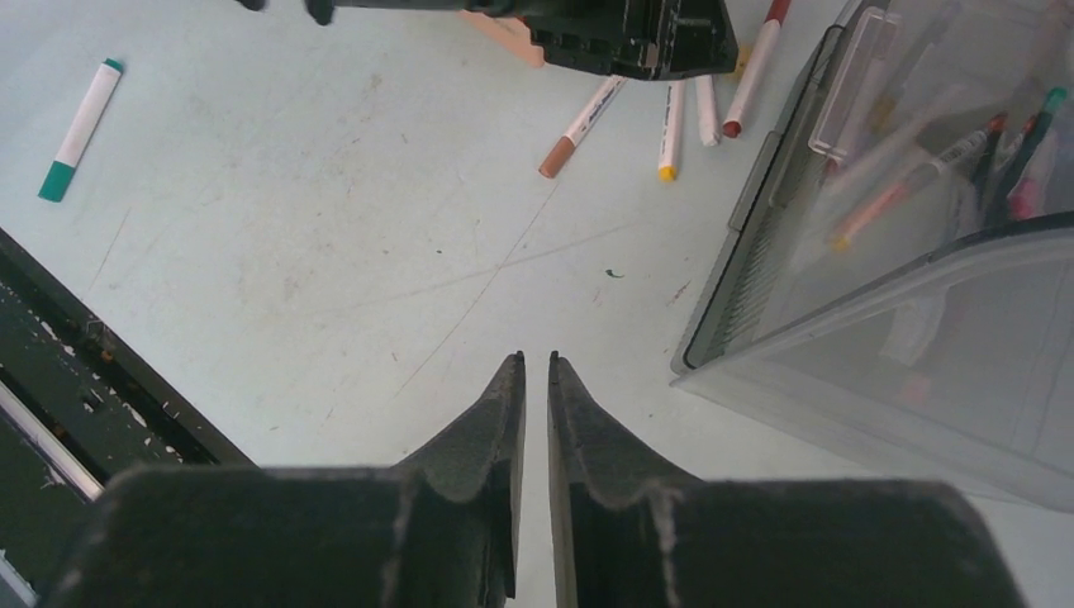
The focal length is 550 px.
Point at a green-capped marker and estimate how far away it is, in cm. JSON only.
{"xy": [79, 127], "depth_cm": 42.3}
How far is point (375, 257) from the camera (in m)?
0.392
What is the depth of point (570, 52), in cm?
25.7
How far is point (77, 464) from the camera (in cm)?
37.1
